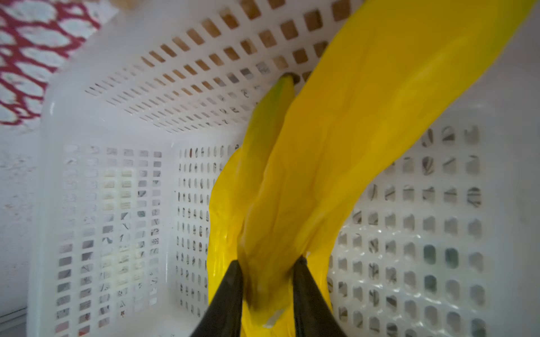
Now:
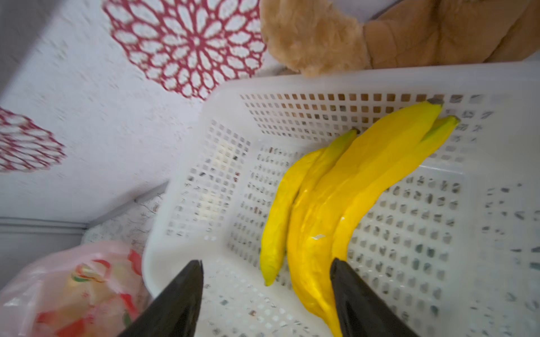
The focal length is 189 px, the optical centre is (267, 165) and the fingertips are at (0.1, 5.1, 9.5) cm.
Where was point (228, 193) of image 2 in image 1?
[151, 235]
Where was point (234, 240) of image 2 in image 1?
[181, 293]
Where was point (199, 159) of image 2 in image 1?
[74, 212]
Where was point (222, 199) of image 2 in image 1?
[144, 248]
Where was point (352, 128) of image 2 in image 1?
[282, 77]
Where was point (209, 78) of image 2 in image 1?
[23, 81]
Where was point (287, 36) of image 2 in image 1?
out of view
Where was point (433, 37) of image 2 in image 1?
out of view
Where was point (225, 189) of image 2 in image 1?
[144, 232]
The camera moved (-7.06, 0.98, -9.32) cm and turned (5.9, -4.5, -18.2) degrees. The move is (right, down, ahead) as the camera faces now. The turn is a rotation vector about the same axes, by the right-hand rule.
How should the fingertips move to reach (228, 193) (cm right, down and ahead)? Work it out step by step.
Same point in image 1: (151, 235)
Lens distortion: small
Corrected for the turn = (151, 235) rotated by (-5.9, 4.5, 18.2) degrees = (148, 216)
Disparity in x = 148 − 228 = -80 px
Pixels from centre = 148 − 267 = -119 px
Depth = (focal length × move right − pixels from centre × move ahead) ÷ disparity = (189 × (-7.06) − (-119) × (-9.32)) ÷ (-80) = (-1334.34 − 1109.08) ÷ (-80) = -2443.42 ÷ (-80) = 30.5 cm
Right of the camera ≈ -6.4 cm
Down from the camera ≈ 4.3 cm
From the fingertips = (right, down, depth) − fingertips = (-6.4, 4.3, 30.5) − (0.1, 5.1, 9.5) = (-6.5, -0.8, 21.0) cm
If I closed now, would that point be between the fingertips? no
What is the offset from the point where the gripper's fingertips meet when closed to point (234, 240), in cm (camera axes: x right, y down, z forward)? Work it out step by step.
Same point in image 1: (181, 293)
Lens distortion: small
Corrected for the turn = (181, 293) rotated by (-5.9, 4.5, 18.2) degrees = (154, 284)
Disparity in x = 154 − 234 = -80 px
Pixels from centre = 154 − 267 = -113 px
Depth = (focal length × move right − pixels from centre × move ahead) ÷ disparity = (189 × (-7.06) − (-113) × (-9.32)) ÷ (-80) = (-1334.34 − 1053.16) ÷ (-80) = -2387.5 ÷ (-80) = 29.8 cm
Right of the camera ≈ -5.2 cm
Down from the camera ≈ 11.2 cm
From the fingertips = (right, down, depth) − fingertips = (-5.2, 11.2, 29.8) − (0.1, 5.1, 9.5) = (-5.3, 6.1, 20.3) cm
If I closed now, would that point be between the fingertips? no
